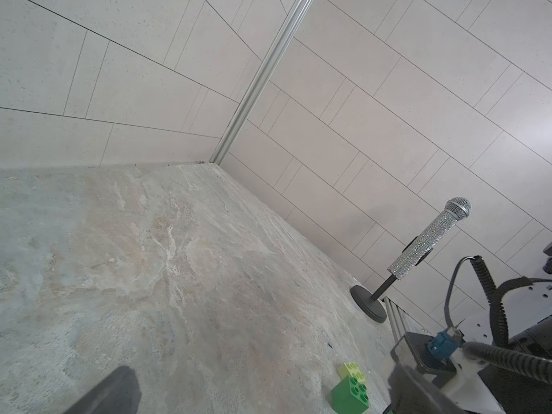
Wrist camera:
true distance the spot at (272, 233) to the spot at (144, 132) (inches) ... 14.6
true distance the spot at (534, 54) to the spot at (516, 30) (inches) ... 2.8
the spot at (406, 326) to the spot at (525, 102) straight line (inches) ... 24.8
